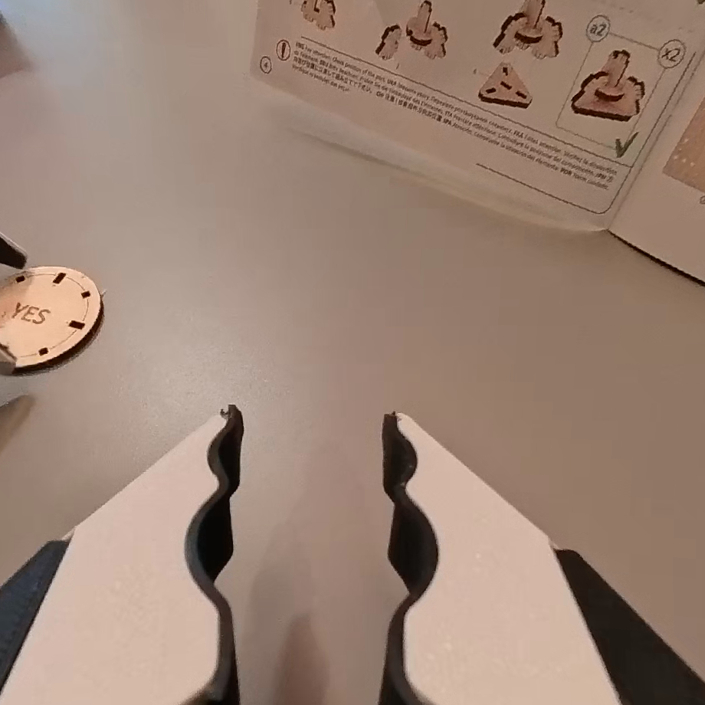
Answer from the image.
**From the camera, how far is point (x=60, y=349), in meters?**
0.225 meters

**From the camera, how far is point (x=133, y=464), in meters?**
0.195 meters

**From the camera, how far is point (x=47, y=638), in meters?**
0.069 meters

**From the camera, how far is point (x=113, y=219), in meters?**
0.279 meters

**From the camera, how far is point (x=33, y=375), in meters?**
0.221 meters

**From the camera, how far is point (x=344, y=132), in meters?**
0.320 meters

